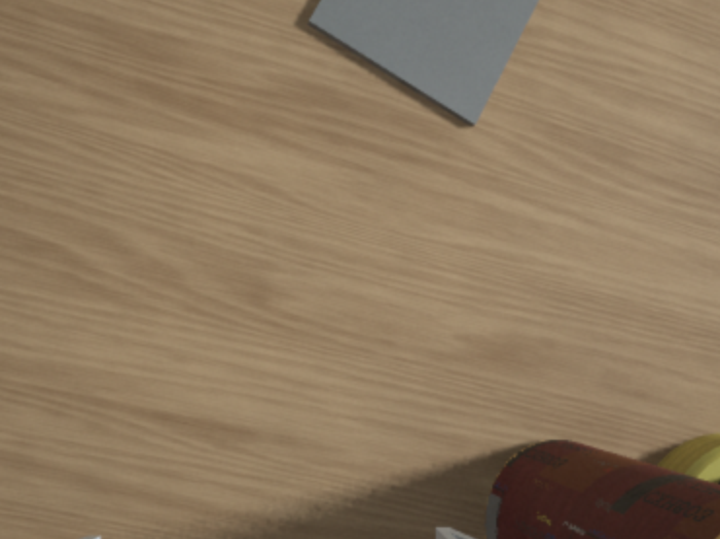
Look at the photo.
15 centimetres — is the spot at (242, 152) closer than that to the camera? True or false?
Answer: False
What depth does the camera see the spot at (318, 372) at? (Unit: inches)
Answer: Maybe 12 inches.
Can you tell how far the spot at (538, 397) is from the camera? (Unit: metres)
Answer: That's 0.32 metres.
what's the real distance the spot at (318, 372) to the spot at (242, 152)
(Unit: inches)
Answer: Just about 4 inches.
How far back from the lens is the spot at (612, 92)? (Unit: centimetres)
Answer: The depth is 34 centimetres.
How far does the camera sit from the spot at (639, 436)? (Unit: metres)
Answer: 0.33 metres, roughly.
